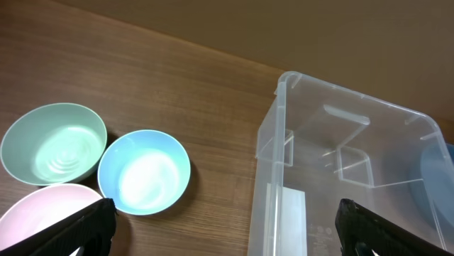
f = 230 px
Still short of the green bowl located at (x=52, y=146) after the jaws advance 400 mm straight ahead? no
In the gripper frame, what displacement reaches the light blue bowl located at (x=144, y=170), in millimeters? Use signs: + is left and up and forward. (129, -142, 221)
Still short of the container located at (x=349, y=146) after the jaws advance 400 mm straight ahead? no
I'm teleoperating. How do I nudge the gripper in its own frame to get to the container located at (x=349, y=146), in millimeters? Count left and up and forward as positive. (-243, -160, 326)
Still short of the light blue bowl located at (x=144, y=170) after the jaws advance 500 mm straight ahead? no
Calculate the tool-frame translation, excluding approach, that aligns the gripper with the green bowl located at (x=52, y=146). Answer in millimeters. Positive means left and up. (262, -102)
